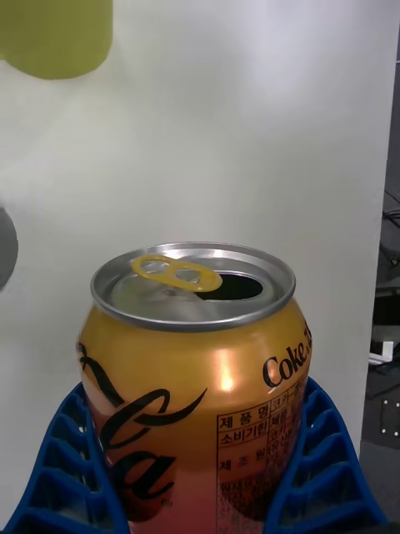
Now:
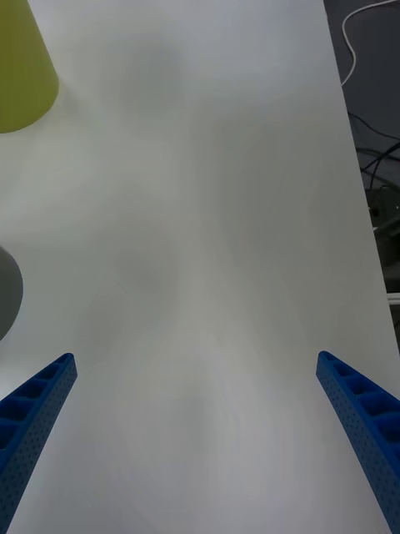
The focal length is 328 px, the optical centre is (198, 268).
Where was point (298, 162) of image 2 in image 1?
[328, 218]
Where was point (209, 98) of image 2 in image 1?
[263, 119]
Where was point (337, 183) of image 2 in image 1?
[356, 251]
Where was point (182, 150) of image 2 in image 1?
[221, 165]
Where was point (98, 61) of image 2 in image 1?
[161, 34]
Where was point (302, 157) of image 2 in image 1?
[333, 214]
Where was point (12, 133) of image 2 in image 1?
[47, 79]
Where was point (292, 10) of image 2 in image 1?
[365, 59]
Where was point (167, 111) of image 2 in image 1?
[218, 117]
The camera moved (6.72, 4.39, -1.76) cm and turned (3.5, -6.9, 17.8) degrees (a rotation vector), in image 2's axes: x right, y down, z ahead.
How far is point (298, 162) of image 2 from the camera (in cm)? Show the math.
Match in image 1: (328, 218)
Lens distortion: small
Without the rotation = (328, 218) rotated by (-3.5, 6.9, -17.8) degrees = (354, 191)
Shift in x = 354 − 298 = 56 px
Pixels from centre = 354 − 198 = 156 px
Depth = (focal length × move right − pixels from centre × move ahead) / shift = (328 × 6.72 − 156 × (-1.76)) / 56 = (2204.16 − (-274.56)) / 56 = 2478.72 / 56 = 44.3 cm
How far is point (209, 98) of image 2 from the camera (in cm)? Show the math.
Match in image 1: (263, 119)
Lens distortion: small
Without the rotation = (263, 119) rotated by (-3.5, 6.9, -17.8) degrees = (256, 121)
Shift in x = 256 − 209 = 47 px
Pixels from centre = 256 − 198 = 58 px
Depth = (focal length × move right − pixels from centre × move ahead) / shift = (328 × 6.72 − 58 × (-1.76)) / 47 = (2204.16 − (-102.08)) / 47 = 2306.24 / 47 = 49.1 cm
